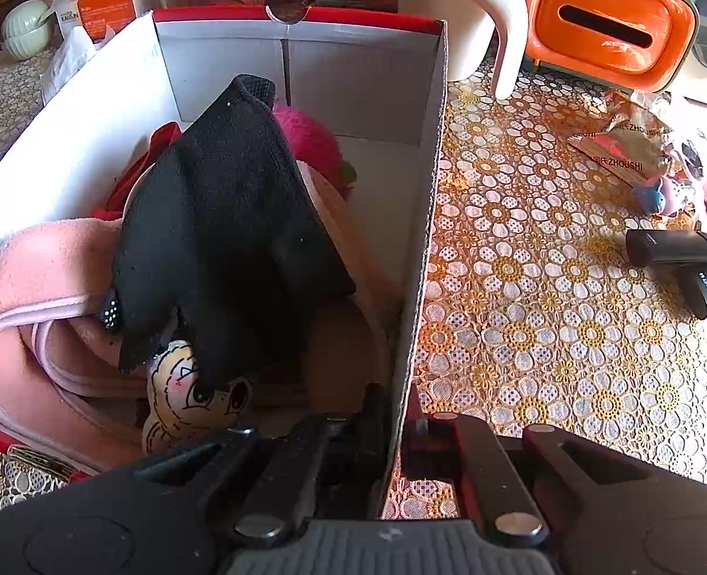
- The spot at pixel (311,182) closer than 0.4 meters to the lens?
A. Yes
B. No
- A
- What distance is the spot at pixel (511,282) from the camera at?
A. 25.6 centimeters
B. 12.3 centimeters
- A
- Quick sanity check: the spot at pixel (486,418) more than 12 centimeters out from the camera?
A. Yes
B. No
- A
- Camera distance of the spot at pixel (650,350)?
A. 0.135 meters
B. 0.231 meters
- B
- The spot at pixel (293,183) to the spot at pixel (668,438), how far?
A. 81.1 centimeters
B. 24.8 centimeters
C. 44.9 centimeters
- B
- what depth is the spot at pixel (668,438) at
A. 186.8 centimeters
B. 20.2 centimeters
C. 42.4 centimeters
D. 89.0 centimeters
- B
